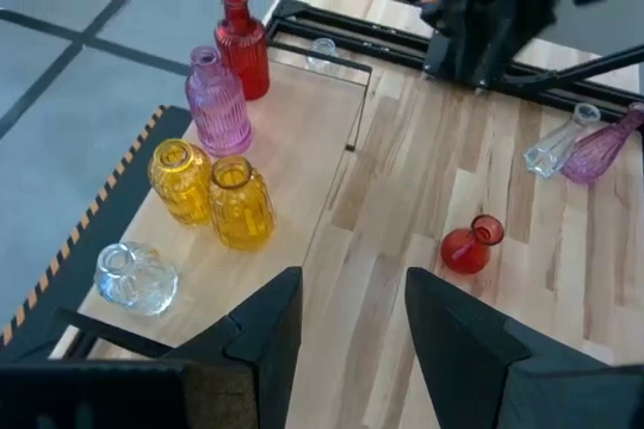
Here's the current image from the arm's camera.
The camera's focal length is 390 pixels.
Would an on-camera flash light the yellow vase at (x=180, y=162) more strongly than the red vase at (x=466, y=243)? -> Yes.
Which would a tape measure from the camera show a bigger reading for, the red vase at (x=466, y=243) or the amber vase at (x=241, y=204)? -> The red vase.
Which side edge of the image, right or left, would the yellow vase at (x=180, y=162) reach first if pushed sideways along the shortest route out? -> Left.
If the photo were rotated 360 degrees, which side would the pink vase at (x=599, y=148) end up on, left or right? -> Right.
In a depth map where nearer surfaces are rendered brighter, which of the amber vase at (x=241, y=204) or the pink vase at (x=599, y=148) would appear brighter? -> The amber vase.
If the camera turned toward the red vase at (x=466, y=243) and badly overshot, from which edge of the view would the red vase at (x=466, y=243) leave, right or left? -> Left.
